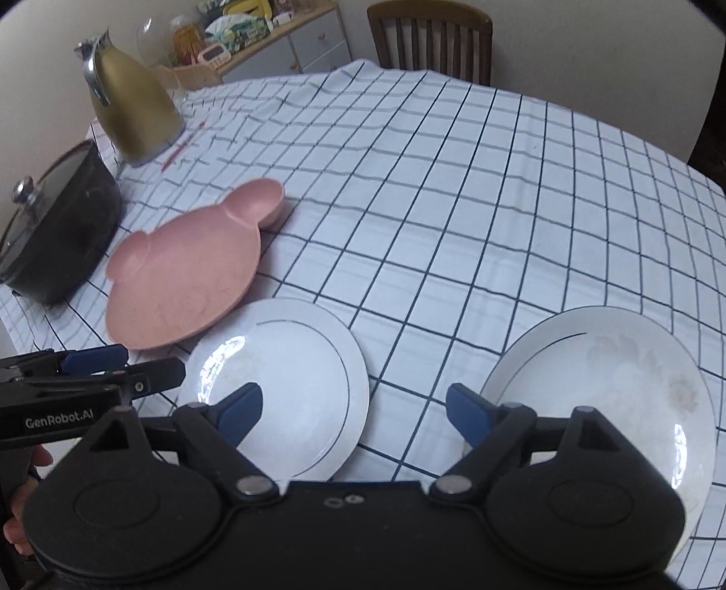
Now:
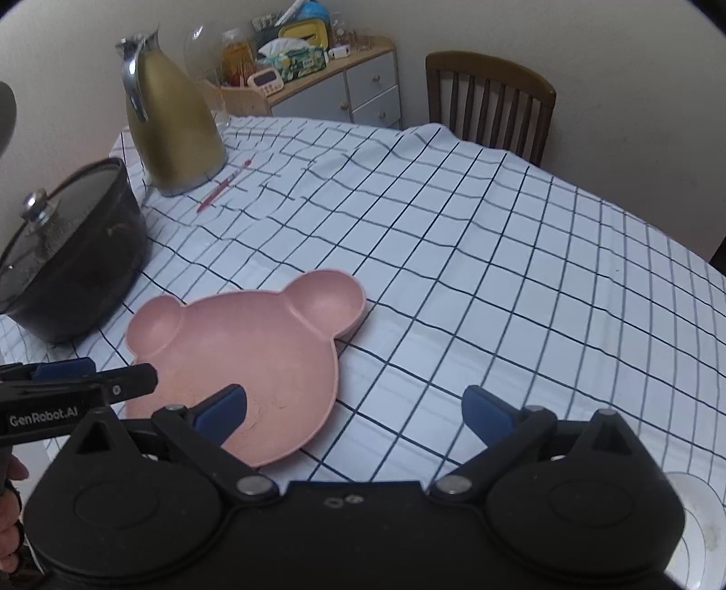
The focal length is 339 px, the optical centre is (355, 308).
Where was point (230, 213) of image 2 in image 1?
[187, 164]
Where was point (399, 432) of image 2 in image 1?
[318, 292]
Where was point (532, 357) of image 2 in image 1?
[440, 219]
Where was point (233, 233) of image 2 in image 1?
[189, 178]
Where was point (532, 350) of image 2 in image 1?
[440, 214]
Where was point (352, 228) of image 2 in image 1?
[284, 152]
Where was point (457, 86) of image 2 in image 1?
[401, 32]
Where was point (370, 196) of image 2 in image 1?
[300, 126]
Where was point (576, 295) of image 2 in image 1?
[487, 168]
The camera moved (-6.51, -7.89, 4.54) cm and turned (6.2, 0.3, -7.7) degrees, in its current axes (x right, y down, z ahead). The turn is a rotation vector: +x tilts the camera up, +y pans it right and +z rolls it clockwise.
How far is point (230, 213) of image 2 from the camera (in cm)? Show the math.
Same point in image 1: (187, 164)
Lens distortion: too large to triangulate
Depth ≈ 41.9 cm
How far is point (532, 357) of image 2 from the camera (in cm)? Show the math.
Same point in image 1: (440, 219)
Lens distortion: too large to triangulate
Depth ≈ 25.5 cm
